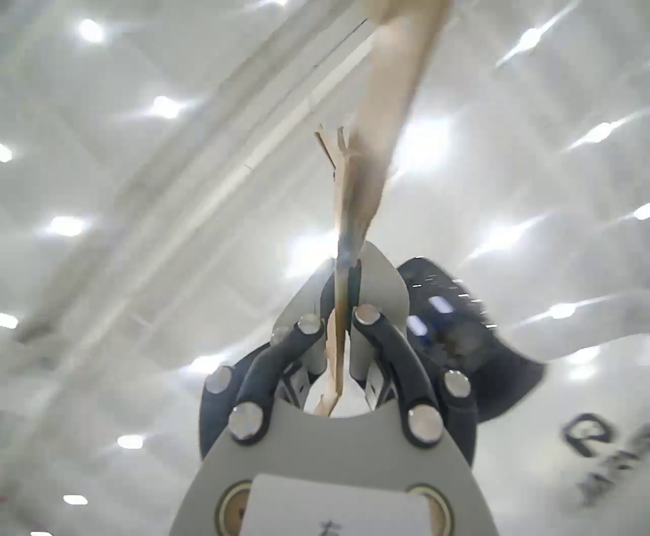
Operator: What's the distance from my viewpoint to the surface at <158, 302> (m)? Return JSON.
Robot: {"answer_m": 4.54}
Operator: Does the gap between the lens and the surface at <159, 111> exceed 8 m? Return JSON.
Robot: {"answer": false}
Operator: Check whether the distance from the camera to the surface at <316, 84> exceeds 2 m. Return JSON.
Robot: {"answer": true}
Operator: What is the depth value of the surface at <554, 24> (m)? Return JSON.
Robot: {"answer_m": 2.97}
Operator: In terms of distance to the camera, which is greater: the surface at <227, 375> or the surface at <558, 139>? Return JSON.
Robot: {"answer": "surface at <558, 139>"}
Operator: Estimate the camera's range to the surface at <240, 14>. I need it in m. Return JSON.
Robot: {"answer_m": 2.96}
